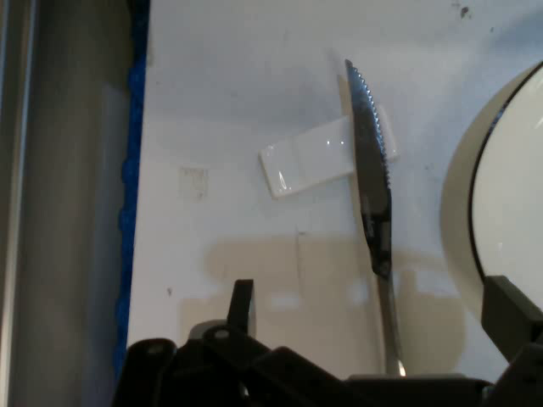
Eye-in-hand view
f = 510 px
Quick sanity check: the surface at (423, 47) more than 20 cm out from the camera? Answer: yes
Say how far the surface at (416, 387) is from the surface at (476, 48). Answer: 23.1 cm
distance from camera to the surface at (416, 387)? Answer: 10.3 cm
